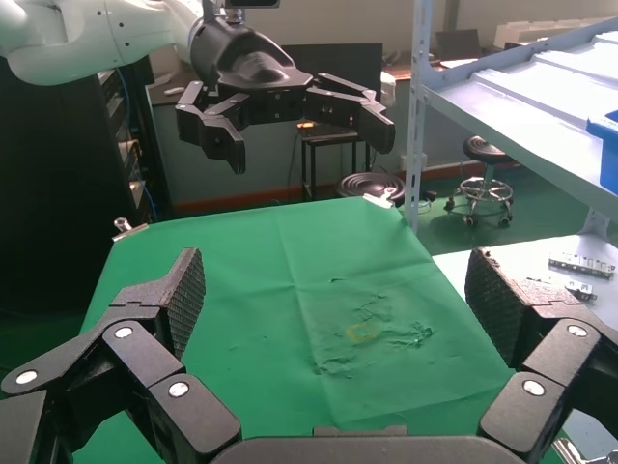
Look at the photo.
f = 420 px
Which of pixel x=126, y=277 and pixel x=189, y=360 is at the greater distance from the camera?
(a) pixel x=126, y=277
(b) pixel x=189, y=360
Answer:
a
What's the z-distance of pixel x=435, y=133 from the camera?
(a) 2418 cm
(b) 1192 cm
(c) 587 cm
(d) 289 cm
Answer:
d
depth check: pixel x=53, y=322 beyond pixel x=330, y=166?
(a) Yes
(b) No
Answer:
b
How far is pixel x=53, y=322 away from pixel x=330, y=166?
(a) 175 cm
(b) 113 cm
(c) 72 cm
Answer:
a
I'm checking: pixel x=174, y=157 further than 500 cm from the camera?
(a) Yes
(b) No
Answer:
b
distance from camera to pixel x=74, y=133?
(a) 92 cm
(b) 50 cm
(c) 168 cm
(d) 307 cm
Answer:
c
